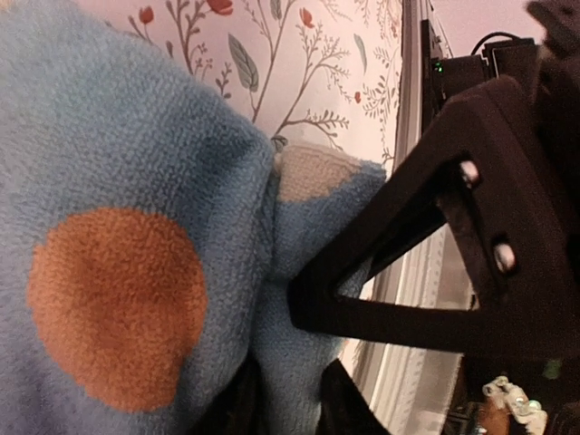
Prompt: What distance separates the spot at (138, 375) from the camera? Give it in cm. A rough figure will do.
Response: Depth: 6 centimetres.

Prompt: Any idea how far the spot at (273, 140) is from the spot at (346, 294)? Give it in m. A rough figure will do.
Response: Estimated: 0.06 metres.

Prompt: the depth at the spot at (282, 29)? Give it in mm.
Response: About 120 millimetres.

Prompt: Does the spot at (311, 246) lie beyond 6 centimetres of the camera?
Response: yes

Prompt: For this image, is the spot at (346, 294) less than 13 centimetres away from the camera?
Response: yes

